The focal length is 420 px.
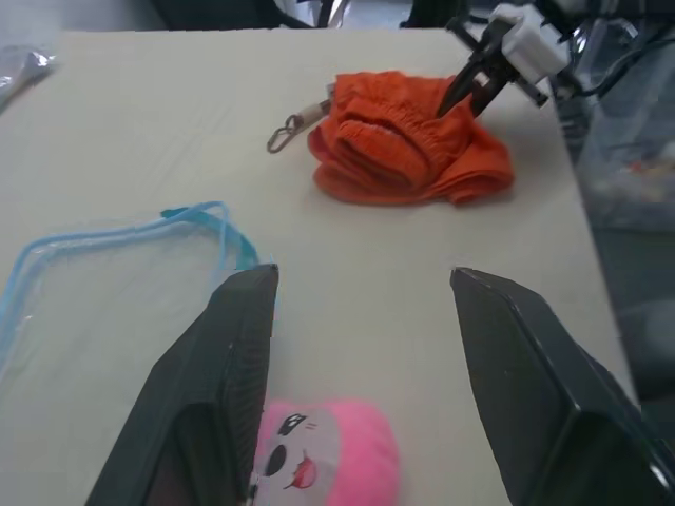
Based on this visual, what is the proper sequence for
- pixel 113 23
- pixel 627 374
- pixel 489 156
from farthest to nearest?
pixel 113 23, pixel 489 156, pixel 627 374

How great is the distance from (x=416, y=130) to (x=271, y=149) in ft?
0.55

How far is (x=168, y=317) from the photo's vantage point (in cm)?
31.7

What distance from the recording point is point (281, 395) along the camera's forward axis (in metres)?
0.25

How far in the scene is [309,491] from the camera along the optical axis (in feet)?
0.64

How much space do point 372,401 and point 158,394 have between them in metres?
0.20

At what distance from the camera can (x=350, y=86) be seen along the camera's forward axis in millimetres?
381

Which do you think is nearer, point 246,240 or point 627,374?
point 627,374

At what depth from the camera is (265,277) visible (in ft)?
0.28

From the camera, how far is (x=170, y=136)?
0.50 m

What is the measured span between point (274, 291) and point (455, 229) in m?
0.28

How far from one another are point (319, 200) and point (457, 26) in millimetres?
200

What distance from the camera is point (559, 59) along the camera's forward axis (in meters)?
0.32

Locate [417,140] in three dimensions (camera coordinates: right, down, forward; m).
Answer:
(0.067, -0.096, 0.348)

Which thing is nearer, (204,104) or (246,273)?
(246,273)

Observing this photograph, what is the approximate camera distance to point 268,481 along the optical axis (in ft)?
0.66

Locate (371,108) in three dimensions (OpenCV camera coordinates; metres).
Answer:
(0.030, -0.126, 0.356)

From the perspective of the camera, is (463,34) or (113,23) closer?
(463,34)

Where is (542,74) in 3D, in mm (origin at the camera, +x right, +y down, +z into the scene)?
(167, -147, 333)

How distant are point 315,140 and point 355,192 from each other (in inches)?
2.29

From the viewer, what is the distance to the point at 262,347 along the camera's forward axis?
0.262 ft

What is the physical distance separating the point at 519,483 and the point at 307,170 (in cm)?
37.7

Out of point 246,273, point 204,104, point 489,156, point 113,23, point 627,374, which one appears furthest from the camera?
point 113,23
